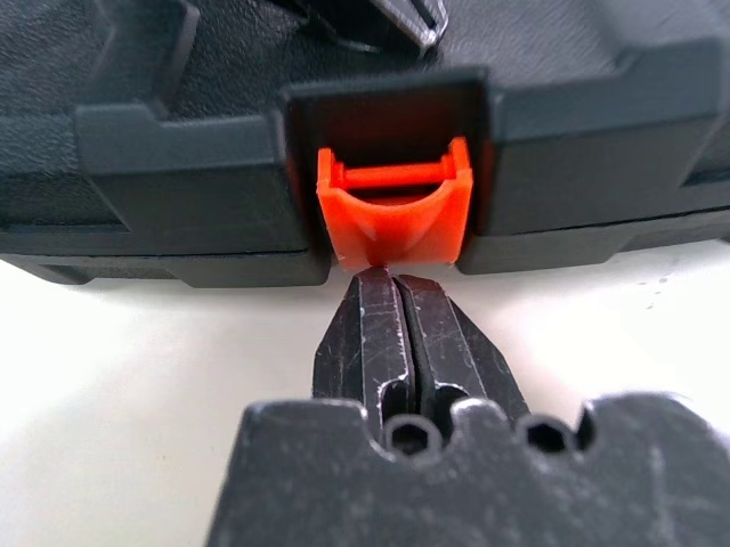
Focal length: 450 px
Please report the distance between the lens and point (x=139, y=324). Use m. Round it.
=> 0.13
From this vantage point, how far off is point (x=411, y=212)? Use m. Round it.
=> 0.08
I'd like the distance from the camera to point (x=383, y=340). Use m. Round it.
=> 0.07
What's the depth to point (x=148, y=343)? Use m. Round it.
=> 0.13
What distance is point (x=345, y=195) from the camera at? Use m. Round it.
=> 0.08
